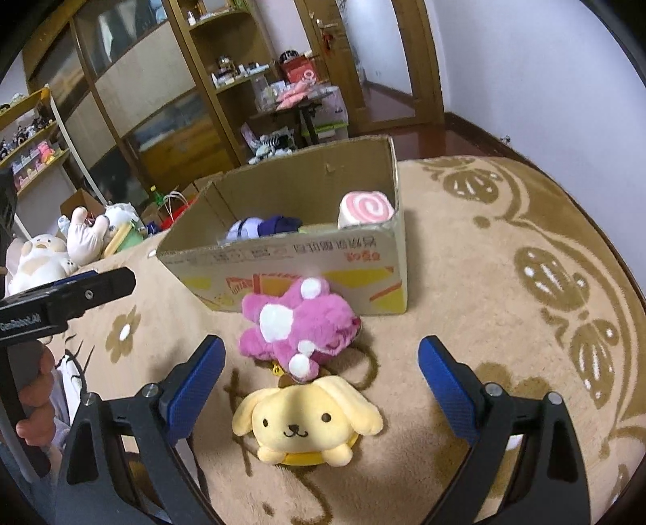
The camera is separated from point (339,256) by 6.8 in.
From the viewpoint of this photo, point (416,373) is 7.1 in away.
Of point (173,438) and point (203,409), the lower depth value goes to point (173,438).
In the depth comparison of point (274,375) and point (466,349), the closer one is point (466,349).
